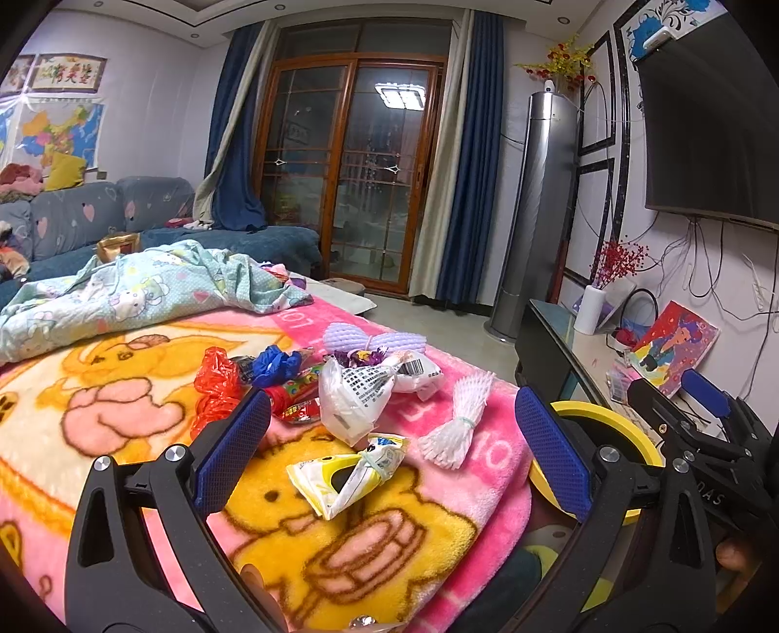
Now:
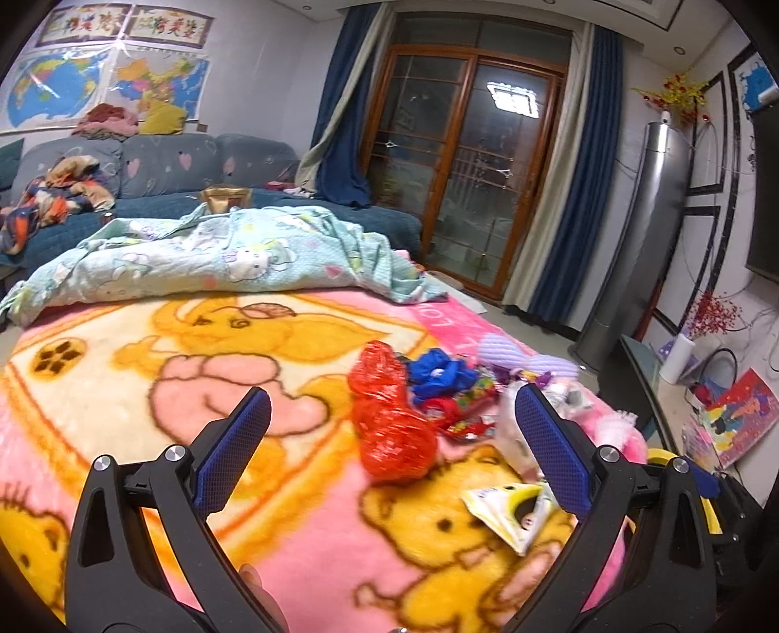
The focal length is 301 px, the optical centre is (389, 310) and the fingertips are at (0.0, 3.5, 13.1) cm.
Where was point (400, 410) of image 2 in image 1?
[223, 399]
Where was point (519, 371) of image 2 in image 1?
[355, 352]
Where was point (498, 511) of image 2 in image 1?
[310, 479]
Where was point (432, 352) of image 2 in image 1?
[267, 349]
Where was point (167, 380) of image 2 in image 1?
[73, 409]
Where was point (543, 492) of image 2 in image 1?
[364, 460]
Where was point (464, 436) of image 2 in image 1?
[297, 418]
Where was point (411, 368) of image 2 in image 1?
[253, 366]
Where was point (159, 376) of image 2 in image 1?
[68, 407]
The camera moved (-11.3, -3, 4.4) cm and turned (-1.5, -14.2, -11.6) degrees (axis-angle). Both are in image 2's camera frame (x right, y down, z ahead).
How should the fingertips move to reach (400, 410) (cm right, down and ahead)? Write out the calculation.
Same point in image 1: (223, 399)
Lens distortion: too large to triangulate
Estimated depth: about 23.1 cm
Right of the camera: about 0.9 cm
Down from the camera: about 8.0 cm
Offset = (right, down, depth) - fingertips = (0.9, 8.0, 23.1) - (0.0, 3.5, 13.1) = (0.9, 4.5, 10.0) cm
Between the fingers? no
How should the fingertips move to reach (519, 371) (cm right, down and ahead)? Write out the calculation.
Same point in image 1: (355, 352)
Lens distortion: too large to triangulate
Estimated depth: about 32.4 cm
Right of the camera: about 15.3 cm
Down from the camera: about 7.2 cm
Offset = (right, down, depth) - fingertips = (15.3, 7.2, 32.4) - (0.0, 3.5, 13.1) = (15.3, 3.7, 19.3) cm
Between the fingers? no
